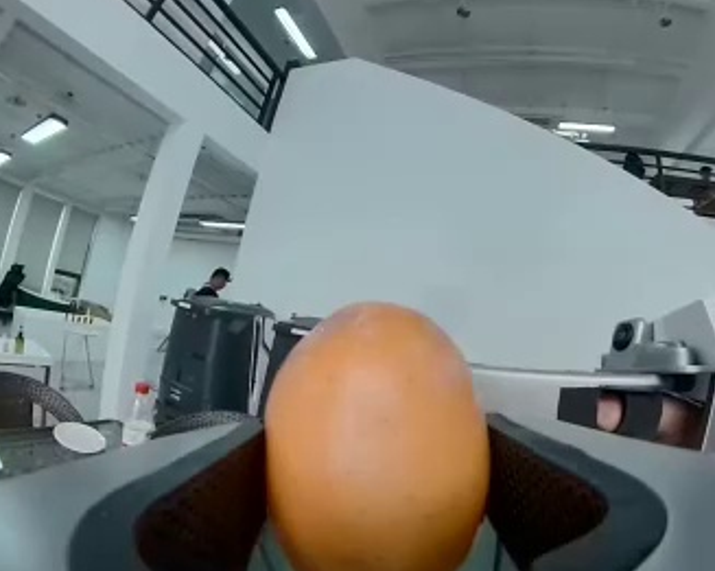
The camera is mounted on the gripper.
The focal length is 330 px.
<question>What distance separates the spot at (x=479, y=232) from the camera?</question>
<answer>227 centimetres.</answer>
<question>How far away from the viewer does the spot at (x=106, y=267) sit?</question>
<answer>567 centimetres.</answer>
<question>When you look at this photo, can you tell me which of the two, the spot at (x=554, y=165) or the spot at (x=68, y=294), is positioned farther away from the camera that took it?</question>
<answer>The spot at (x=68, y=294).</answer>
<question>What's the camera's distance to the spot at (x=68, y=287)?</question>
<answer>526 centimetres.</answer>
